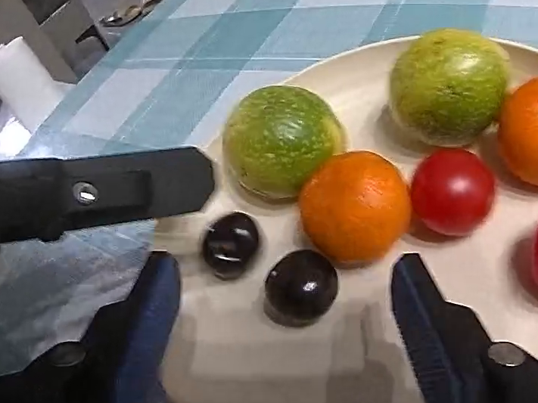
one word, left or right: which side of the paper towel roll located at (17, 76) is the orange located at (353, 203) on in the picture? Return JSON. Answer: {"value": "right"}
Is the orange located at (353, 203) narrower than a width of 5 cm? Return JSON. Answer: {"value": true}
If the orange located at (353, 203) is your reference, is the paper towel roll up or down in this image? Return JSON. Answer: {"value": "up"}
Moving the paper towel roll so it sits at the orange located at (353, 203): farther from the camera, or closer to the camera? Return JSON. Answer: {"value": "closer"}
